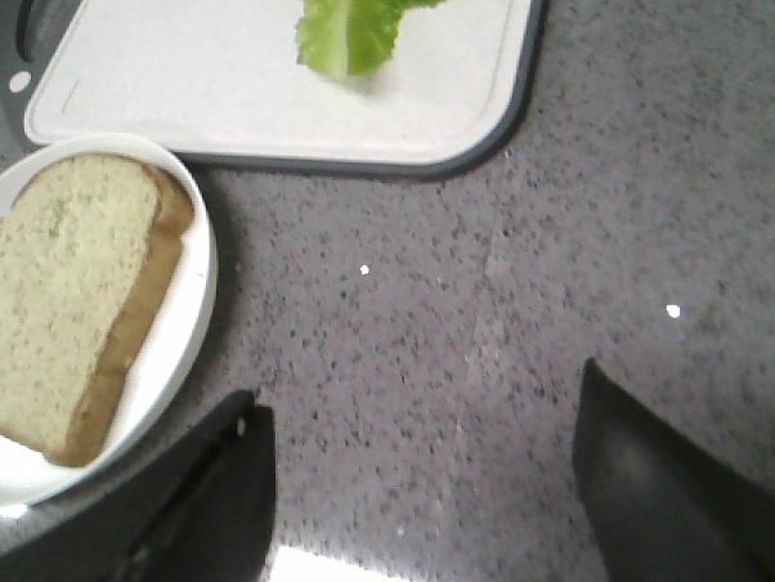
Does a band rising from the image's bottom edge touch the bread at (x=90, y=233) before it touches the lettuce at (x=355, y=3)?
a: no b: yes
b
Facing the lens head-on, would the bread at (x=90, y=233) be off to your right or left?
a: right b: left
a
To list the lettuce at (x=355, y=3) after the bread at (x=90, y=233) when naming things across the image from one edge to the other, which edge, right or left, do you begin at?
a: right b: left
b
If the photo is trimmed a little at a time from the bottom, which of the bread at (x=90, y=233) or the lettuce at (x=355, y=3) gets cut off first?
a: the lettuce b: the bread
b
